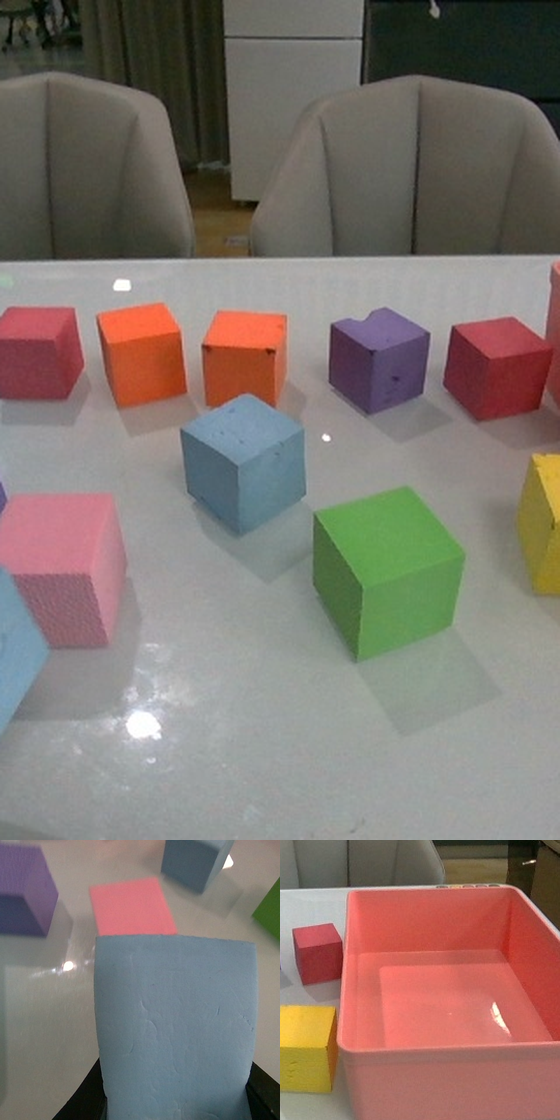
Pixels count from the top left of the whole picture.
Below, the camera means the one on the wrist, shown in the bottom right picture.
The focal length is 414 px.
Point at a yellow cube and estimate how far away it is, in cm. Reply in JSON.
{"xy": [302, 1049], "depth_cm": 37.9}
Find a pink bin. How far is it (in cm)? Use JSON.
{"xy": [478, 1093], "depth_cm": 34.8}
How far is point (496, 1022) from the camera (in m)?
0.496
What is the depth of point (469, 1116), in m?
0.367
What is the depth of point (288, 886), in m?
1.057
